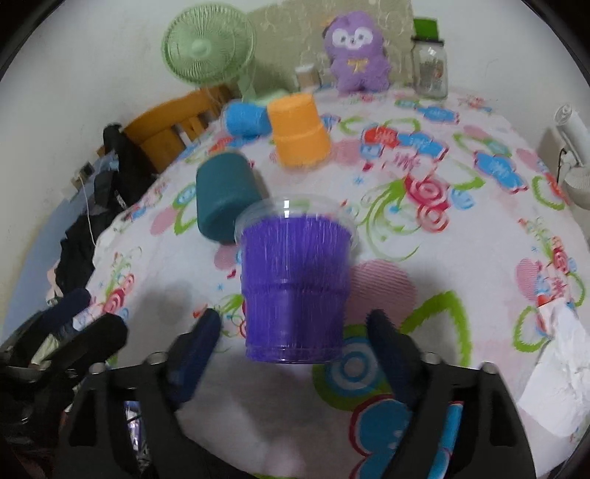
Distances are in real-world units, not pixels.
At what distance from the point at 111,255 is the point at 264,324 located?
349 mm

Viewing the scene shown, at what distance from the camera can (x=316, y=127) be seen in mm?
221

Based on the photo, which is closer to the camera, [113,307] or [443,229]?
[443,229]

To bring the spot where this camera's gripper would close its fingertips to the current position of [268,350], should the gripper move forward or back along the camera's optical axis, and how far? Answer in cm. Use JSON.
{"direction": "back", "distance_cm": 3.1}

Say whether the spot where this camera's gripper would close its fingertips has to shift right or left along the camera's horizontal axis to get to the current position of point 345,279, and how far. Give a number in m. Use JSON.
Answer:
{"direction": "right", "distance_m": 0.026}

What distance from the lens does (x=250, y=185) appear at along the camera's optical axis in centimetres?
19.5

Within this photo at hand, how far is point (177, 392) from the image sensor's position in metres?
0.061

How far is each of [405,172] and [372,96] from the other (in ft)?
0.975

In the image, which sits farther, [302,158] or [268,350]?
[302,158]

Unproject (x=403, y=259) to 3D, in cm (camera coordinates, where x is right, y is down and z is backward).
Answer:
(8.3, 0.6, -15.7)

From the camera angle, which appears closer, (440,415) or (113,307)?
(440,415)

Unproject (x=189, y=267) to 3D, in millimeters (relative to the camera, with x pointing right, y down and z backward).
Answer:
(-108, 16, -216)

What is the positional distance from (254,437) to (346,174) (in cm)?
25.3

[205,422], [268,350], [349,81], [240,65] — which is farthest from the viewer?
[349,81]

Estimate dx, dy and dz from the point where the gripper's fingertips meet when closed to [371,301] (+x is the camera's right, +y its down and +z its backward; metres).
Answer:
(0.052, -0.002, -0.017)

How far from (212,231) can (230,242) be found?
2.4 centimetres

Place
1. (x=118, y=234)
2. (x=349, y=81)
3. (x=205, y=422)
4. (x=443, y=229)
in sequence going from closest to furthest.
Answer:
(x=205, y=422) → (x=443, y=229) → (x=118, y=234) → (x=349, y=81)

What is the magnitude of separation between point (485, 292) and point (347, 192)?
157 millimetres

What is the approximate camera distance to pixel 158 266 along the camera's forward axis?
0.234 meters

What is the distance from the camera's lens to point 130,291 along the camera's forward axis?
0.737 feet

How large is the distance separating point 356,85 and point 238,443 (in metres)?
0.601

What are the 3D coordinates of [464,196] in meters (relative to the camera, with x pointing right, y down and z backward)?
(0.167, -0.055, -0.171)

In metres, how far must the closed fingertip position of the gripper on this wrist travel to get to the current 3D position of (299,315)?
0.030

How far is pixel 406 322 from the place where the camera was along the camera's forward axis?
0.130 metres

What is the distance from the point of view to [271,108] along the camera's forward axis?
211mm

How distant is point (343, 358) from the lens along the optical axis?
12.9cm

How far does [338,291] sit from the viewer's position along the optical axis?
111 millimetres
